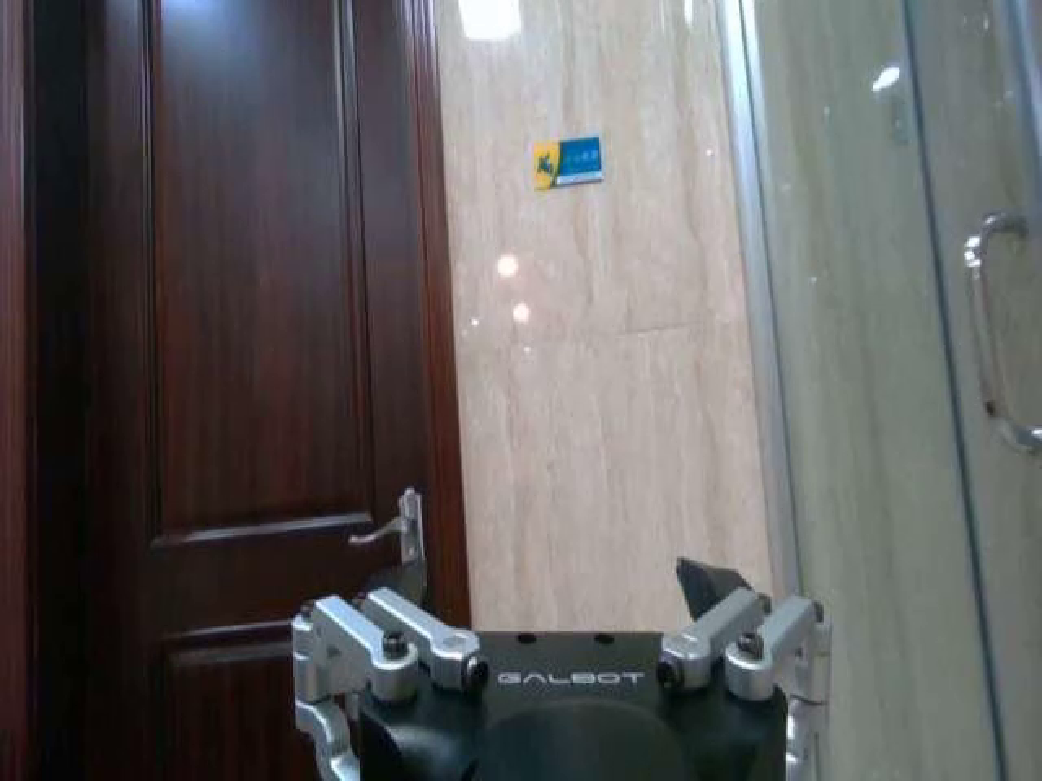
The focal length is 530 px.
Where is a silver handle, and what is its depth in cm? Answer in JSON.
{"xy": [1000, 223], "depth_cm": 47.2}
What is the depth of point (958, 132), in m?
0.504
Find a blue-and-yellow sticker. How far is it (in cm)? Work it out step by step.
Location: (573, 161)
Endpoints: (534, 167), (601, 159)
Span in the image = √((601 - 534)² + (167 - 159)²) = 67 px
Real span ≈ 12.2 cm
Depth = focal length × real span / span in the image = 530 × 12.2 / 67 = 96.5 cm
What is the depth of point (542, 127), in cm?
96.3
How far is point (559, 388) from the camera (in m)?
0.924
